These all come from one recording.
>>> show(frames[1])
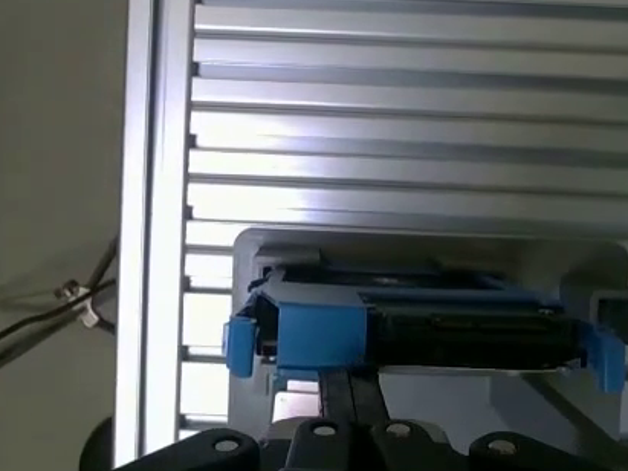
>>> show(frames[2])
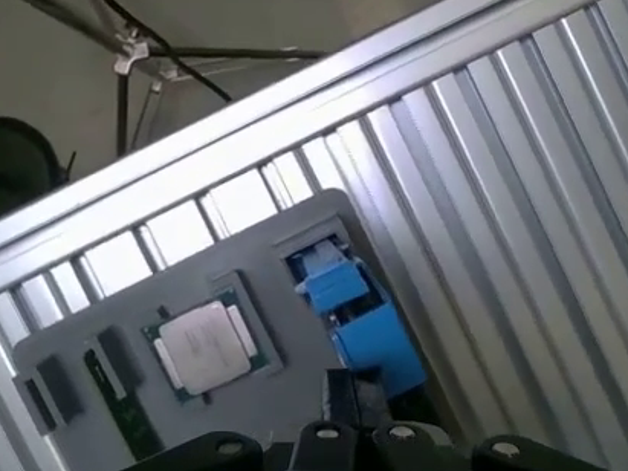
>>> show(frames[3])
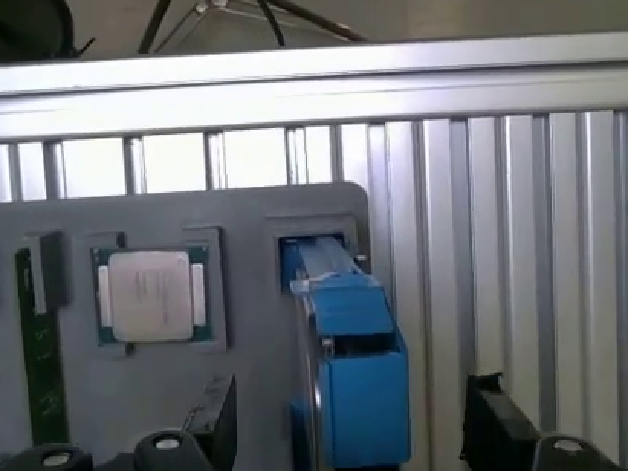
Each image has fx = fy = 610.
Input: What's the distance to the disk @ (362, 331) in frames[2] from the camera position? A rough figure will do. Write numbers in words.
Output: seven inches
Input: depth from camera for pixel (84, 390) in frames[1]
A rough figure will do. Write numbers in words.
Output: forty-five inches
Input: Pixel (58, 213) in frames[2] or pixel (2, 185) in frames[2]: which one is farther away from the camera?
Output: pixel (2, 185) in frames[2]
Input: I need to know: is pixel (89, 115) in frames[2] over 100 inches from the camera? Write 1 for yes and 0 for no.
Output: 0
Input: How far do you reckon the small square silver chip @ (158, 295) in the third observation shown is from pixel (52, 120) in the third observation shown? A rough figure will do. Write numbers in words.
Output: four inches
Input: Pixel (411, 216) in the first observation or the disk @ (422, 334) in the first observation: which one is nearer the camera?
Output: the disk @ (422, 334) in the first observation
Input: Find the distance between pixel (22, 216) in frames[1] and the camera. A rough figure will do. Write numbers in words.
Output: forty-five inches
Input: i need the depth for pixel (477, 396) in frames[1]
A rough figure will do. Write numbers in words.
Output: thirteen inches
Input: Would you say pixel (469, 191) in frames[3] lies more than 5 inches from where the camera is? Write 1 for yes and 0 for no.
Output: 1
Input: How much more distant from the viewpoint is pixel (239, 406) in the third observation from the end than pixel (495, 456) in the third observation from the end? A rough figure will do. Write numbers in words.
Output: nine inches
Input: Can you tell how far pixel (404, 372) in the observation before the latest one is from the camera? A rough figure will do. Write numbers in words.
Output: seven inches
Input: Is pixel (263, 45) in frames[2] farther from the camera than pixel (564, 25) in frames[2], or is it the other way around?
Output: pixel (263, 45) in frames[2]
